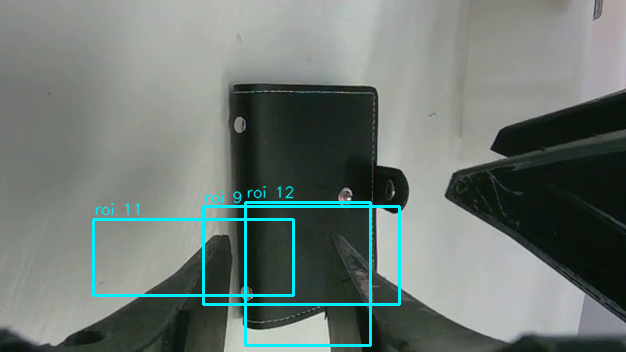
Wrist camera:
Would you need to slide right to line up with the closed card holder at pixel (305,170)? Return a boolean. true
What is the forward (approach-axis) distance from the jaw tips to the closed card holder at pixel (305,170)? 5.8 centimetres
